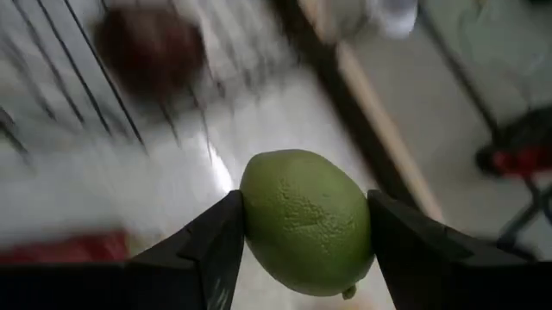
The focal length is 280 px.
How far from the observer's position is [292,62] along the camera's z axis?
267mm

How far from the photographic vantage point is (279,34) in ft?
0.884

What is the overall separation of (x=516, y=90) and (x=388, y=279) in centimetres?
201.0

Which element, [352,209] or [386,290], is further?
[386,290]

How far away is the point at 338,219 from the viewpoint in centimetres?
8.6

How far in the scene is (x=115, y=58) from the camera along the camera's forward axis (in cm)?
21.8

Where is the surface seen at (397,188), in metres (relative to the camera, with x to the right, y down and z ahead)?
(0.111, 0.029, 0.256)

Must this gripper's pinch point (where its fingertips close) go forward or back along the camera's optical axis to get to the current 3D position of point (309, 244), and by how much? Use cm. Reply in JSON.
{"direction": "back", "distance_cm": 2.6}

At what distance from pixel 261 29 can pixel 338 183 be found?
219 mm

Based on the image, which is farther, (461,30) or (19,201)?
(461,30)

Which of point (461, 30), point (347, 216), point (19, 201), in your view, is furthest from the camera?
point (461, 30)

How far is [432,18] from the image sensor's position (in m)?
1.532

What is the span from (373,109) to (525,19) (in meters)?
2.225

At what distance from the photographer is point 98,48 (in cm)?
22.4

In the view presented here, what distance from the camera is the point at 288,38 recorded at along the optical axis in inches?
10.68

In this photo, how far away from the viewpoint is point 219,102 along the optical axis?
0.791ft

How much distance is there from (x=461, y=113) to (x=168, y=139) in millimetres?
1564

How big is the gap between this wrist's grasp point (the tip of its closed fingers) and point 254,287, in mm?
135

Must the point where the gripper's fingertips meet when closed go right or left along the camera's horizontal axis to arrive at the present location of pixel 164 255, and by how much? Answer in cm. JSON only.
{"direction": "left", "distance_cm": 3.5}

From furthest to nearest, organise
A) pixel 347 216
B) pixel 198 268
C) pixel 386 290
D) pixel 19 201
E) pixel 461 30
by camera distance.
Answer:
pixel 461 30, pixel 386 290, pixel 19 201, pixel 347 216, pixel 198 268

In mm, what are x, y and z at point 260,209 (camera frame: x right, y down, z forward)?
(-5, 17, 92)

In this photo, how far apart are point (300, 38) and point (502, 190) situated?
1517 millimetres

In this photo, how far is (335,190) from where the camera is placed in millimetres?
91

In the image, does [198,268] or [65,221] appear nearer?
[198,268]

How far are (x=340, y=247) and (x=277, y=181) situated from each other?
0.028m

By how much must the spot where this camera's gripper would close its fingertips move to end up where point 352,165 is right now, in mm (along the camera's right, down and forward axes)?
(60, -10, 151)

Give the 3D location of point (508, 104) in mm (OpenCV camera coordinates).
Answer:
(1270, -284, 1510)
